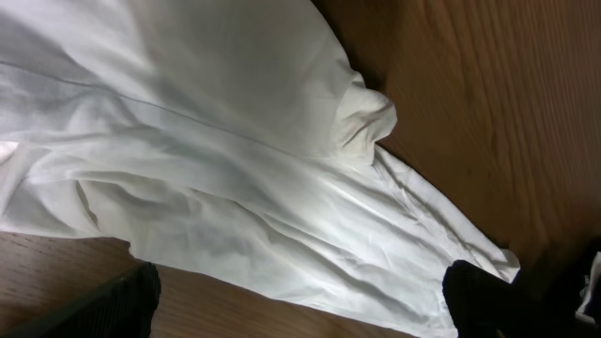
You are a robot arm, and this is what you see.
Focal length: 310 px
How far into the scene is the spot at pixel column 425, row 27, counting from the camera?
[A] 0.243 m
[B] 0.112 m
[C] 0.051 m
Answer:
[A]
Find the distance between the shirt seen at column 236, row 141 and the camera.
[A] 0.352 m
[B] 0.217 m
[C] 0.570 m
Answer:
[B]
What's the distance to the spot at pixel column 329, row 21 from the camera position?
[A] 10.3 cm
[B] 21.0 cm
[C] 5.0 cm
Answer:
[B]
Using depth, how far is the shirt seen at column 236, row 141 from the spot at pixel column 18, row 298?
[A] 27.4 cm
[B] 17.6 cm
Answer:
[B]
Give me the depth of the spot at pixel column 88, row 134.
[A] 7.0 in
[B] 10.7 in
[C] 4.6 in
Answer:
[A]
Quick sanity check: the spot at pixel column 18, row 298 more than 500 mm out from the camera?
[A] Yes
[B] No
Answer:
[B]
